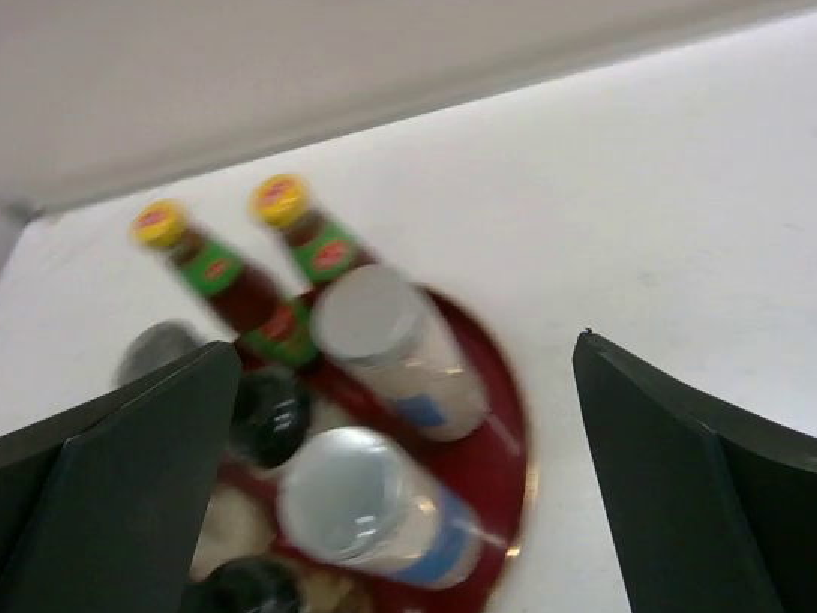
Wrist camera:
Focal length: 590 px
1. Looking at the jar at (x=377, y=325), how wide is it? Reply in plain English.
I'd say 58 mm.
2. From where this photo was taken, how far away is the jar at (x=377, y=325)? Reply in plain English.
Roughly 306 mm.
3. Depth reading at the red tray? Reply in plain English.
Roughly 399 mm.
